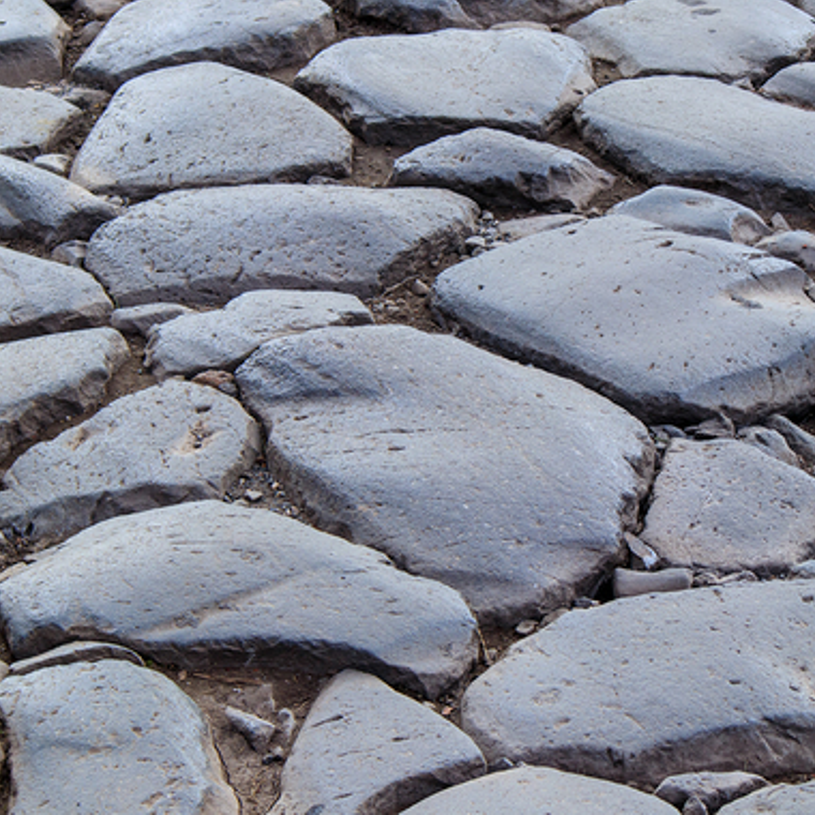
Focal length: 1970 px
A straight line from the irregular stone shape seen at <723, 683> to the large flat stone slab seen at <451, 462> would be 0.51 meters long.
